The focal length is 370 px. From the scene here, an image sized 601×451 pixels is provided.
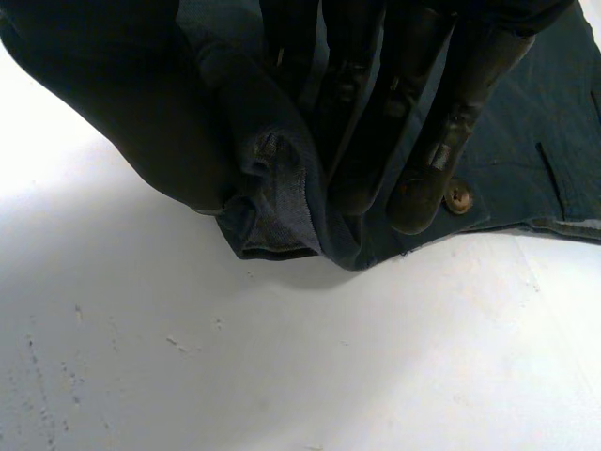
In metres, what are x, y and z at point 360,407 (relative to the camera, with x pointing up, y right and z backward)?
(-0.075, 0.025, -0.149)

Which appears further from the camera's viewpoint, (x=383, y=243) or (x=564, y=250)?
(x=564, y=250)

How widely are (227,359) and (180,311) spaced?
2.5 cm

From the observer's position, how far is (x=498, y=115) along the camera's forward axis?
24.8cm

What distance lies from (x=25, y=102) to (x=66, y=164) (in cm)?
3.3

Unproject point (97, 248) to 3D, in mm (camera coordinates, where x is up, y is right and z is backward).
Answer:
(-10, -75, -137)

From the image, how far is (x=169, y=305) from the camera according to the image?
138mm

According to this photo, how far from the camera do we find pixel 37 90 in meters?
0.153

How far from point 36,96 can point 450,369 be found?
8.59 inches

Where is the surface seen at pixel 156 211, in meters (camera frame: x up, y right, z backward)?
(0.004, -0.057, -0.149)

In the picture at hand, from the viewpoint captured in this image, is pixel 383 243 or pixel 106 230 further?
pixel 383 243

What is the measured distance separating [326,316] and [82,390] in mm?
93

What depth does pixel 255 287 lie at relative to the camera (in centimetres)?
15.1

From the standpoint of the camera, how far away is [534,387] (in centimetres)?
18.9

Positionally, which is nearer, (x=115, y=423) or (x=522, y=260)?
(x=115, y=423)

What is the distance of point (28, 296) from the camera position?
0.415 feet

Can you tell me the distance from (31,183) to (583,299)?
0.988ft

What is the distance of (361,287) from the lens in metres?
0.169

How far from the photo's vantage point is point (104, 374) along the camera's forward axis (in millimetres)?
126

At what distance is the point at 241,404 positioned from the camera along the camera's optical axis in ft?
0.443

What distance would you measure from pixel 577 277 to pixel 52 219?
291 millimetres

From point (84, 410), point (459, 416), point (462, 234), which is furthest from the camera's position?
point (462, 234)

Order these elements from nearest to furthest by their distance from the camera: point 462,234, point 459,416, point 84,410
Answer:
point 84,410 → point 459,416 → point 462,234
